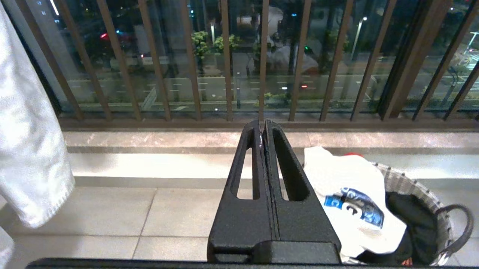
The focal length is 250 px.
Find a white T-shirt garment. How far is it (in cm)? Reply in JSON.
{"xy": [346, 179], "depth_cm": 63.4}
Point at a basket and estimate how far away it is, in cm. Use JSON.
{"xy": [399, 184], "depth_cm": 76.4}
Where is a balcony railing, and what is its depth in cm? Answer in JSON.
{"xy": [350, 64], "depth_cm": 88.4}
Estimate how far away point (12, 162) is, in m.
0.511
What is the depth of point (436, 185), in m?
1.085
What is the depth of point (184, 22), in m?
0.786
